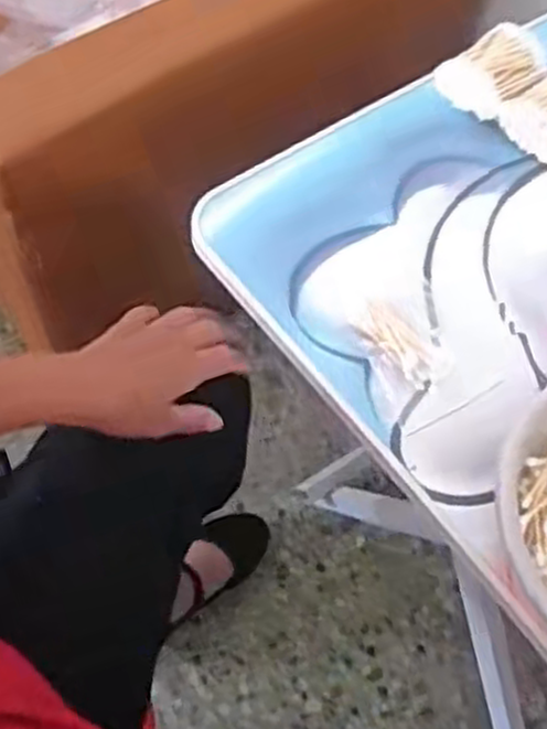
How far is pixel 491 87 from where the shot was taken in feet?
2.186

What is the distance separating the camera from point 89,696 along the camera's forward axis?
55.9 centimetres

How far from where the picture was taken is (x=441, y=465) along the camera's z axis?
1.716ft

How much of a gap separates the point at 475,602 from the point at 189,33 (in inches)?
27.87

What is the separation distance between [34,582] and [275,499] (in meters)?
0.504

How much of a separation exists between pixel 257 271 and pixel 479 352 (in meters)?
0.161

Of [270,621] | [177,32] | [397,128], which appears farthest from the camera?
[270,621]

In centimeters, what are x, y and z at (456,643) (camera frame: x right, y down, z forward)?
(21.1, 32.8, 97.1)

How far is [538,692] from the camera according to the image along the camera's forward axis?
96.3cm

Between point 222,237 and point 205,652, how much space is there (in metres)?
0.543

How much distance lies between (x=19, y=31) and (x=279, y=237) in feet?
1.939

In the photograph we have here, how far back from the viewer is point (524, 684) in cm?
97.3

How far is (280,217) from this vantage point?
24.53 inches

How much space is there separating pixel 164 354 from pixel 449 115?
0.987ft

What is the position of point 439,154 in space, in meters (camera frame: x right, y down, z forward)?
(0.123, -0.156, 0.656)

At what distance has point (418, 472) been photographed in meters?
0.524

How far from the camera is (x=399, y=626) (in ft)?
3.249

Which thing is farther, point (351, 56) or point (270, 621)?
point (270, 621)

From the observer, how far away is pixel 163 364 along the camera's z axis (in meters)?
0.548

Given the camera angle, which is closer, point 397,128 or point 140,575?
point 140,575

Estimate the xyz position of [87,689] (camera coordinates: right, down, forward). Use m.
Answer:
(-0.131, 0.228, 0.560)

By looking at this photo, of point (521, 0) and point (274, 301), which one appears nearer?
point (274, 301)

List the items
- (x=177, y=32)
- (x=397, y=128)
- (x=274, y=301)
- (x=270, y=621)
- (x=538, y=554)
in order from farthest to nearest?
1. (x=270, y=621)
2. (x=177, y=32)
3. (x=397, y=128)
4. (x=274, y=301)
5. (x=538, y=554)
